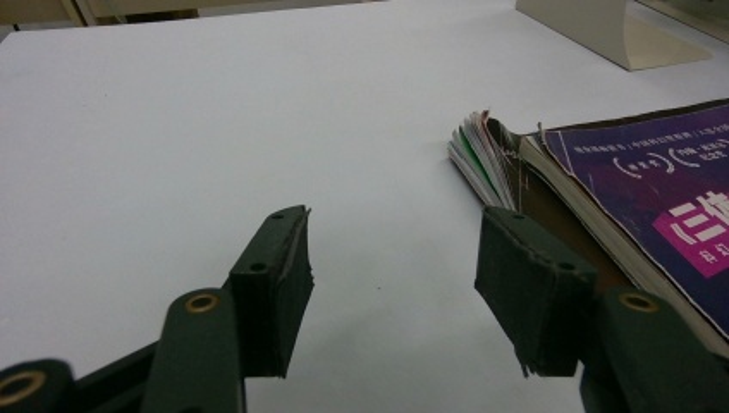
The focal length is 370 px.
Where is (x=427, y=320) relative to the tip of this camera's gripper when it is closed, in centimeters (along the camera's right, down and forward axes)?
(1.2, 3.2, 1.6)

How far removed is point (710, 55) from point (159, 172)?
0.388 metres

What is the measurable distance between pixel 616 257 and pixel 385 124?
0.128 m

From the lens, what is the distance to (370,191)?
17.4 centimetres

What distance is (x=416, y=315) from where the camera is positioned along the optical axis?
5.13 inches

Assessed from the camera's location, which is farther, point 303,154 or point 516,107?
point 516,107

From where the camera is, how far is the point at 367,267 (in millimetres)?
144

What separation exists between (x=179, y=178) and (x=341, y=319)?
107 mm

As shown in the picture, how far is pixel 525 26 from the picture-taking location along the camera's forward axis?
31.9 cm

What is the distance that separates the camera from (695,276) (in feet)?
0.406

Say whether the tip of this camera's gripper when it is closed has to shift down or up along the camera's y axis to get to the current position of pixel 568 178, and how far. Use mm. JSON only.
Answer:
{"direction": "up", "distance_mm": 19}

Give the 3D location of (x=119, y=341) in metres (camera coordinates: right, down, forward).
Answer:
(-0.081, 0.044, 0.122)

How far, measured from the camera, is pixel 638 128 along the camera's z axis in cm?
18.8

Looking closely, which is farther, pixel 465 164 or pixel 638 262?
pixel 465 164

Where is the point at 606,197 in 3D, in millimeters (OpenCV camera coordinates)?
(96, -4, 147)

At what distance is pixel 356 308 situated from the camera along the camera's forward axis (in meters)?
0.132

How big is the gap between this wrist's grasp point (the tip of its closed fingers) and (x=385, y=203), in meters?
0.056

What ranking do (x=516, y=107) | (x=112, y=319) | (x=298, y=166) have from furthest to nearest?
(x=516, y=107), (x=298, y=166), (x=112, y=319)

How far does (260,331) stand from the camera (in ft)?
0.234

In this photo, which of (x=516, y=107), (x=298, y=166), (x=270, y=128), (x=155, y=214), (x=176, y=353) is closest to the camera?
(x=176, y=353)

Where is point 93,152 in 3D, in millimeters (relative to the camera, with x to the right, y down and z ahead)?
(-138, -28, 188)

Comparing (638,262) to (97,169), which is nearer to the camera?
(638,262)

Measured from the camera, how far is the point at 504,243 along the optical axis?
85 mm

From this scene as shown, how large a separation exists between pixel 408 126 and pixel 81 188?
16.4cm

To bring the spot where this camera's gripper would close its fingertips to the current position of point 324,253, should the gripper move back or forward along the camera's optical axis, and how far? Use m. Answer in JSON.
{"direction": "forward", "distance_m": 0.035}

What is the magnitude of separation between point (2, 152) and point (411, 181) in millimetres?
204

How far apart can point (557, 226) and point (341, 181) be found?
3.77 inches
